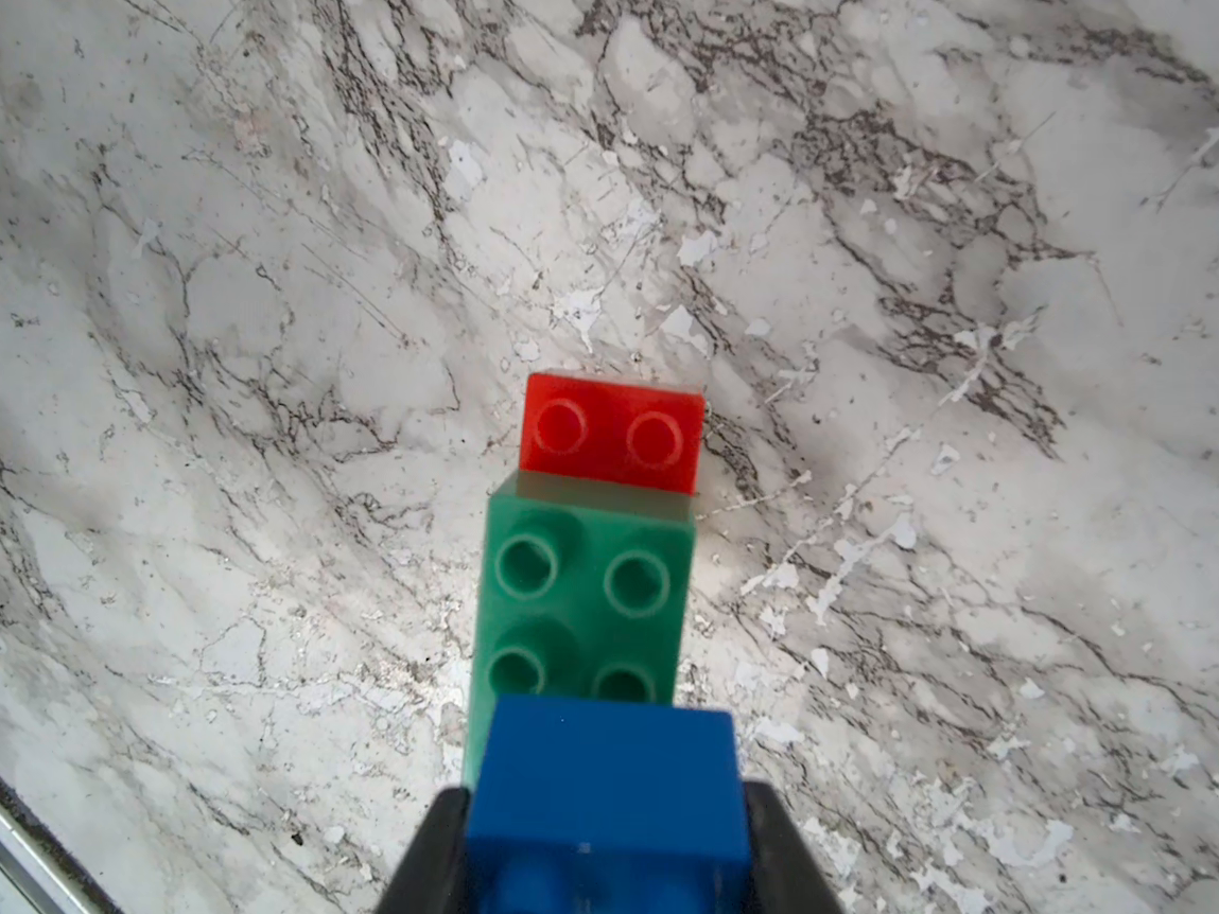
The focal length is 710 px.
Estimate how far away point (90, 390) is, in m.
0.27
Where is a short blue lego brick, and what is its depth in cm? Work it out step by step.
Location: (611, 816)
Edge pixels: (468, 858), (744, 884)
Size in pixels = √((744 − 468)² + (884 − 858)²) = 277 px
True size ≈ 3.1 cm
Distance = focal length × true size / size in pixels = 710 × 3.1 / 277 = 7.9 cm
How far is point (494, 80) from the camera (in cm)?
23.4
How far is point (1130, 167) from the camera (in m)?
0.21
